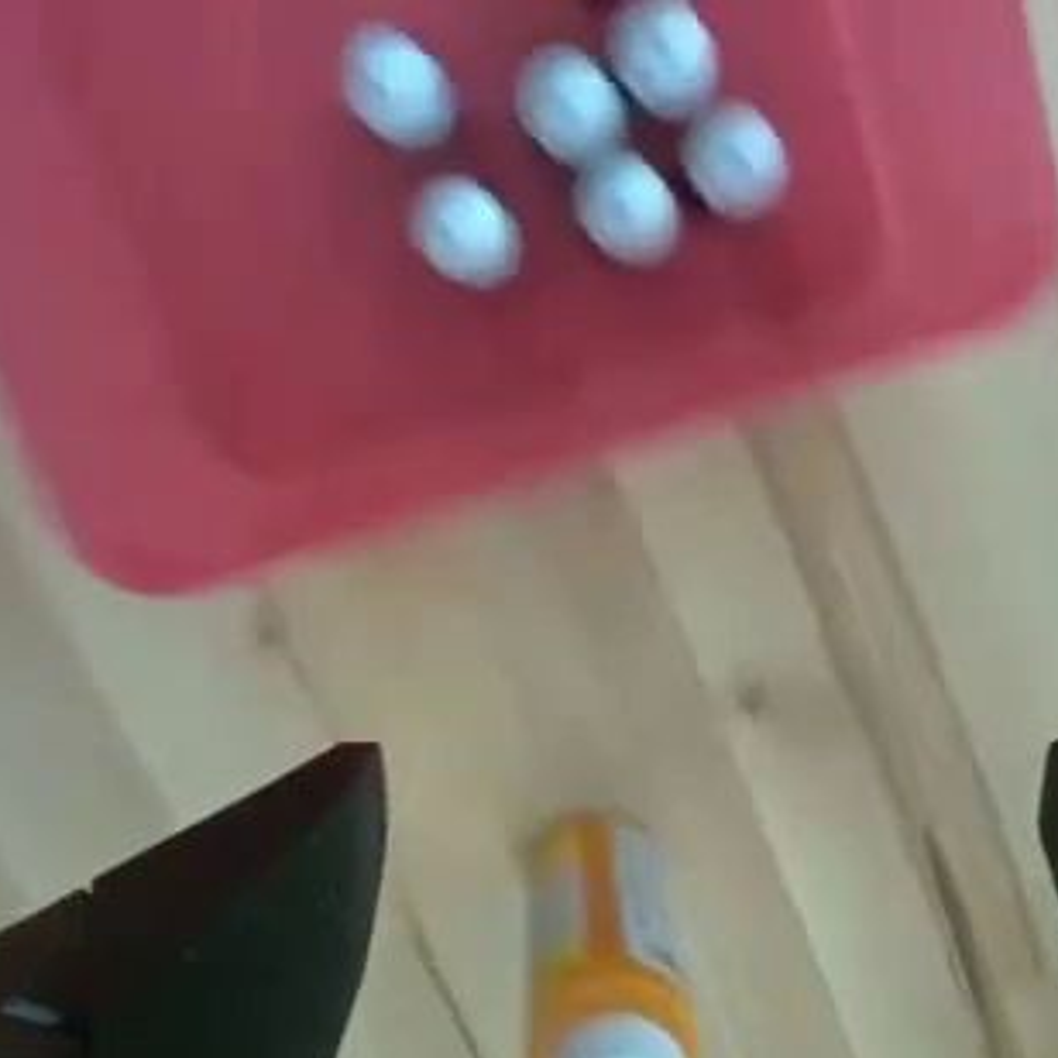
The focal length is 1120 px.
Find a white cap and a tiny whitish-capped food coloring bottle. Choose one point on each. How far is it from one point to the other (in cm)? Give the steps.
White cap: at (678, 63), depth ~ 20.8 cm
Tiny whitish-capped food coloring bottle: at (609, 984), depth ~ 21.6 cm
Difference across the image ~ 17.5 cm
Depth difference = 21.6 - 20.8 = 0.8 cm
Distance = sqrt(difference across the image**2 + depth difference**2) = sqrt(17.5**2 + 0.8**2) = 17.5 cm
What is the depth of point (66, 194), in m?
0.239
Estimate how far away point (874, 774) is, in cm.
29.3
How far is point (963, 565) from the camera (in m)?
0.282
